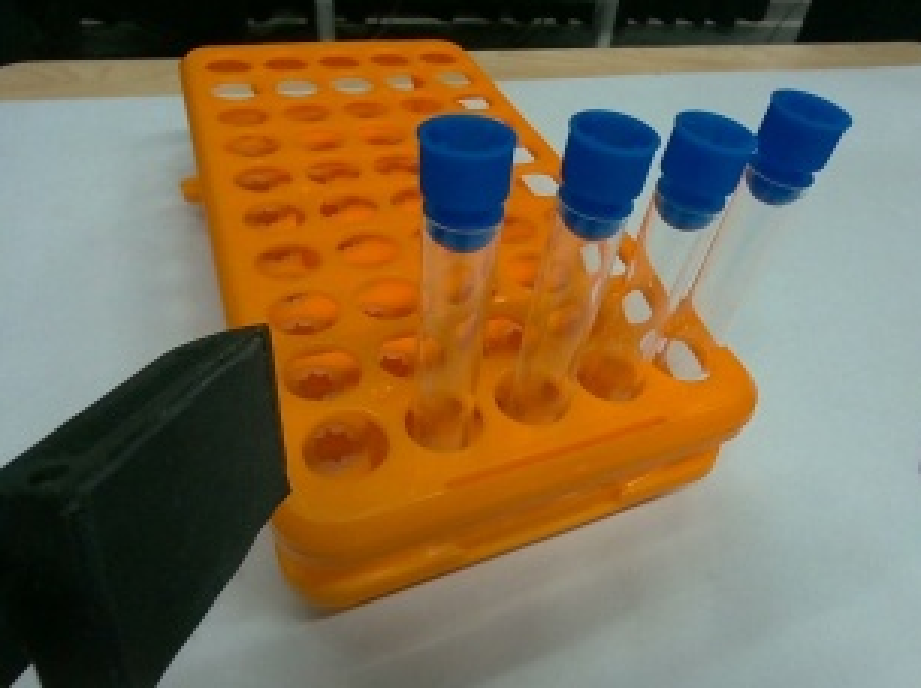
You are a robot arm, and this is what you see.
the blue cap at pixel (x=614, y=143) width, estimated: 1.5 centimetres.
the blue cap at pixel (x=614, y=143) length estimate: 2.2 centimetres.
